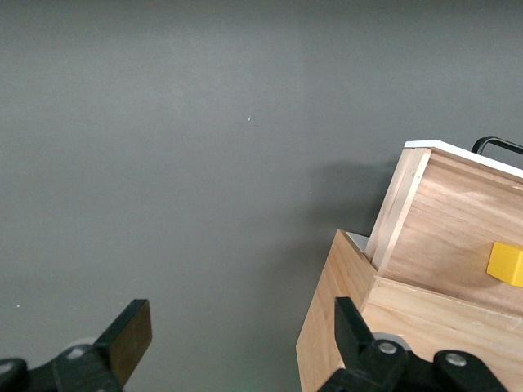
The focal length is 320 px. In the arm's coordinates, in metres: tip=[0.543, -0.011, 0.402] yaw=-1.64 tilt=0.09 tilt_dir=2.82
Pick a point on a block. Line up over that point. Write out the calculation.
Block: pixel (505, 263)
Spot straight below the gripper: (263, 194)
Offset right in the picture: about 0.335 m
Offset up in the picture: about -0.078 m
Picture right, in the arm's axes = (cos(yaw), sin(yaw)) = (cos(-1.64), sin(-1.64)) = (-0.069, -0.998)
Picture up, in the arm's axes = (-sin(yaw), cos(yaw)) = (0.998, -0.069)
Move = offset right * picture right + offset up * picture up = 0.335 * (-0.069, -0.998) + (-0.078) * (0.998, -0.069) = (-0.101, -0.329) m
Goal = tip + move = (0.543, -0.011) + (-0.101, -0.329) = (0.442, -0.340) m
Distance to move = sqrt((-0.101)^2 + (-0.329)^2) = 0.344 m
Lined up before the move (within 0.02 m)? 0.344 >= 0.02, so no
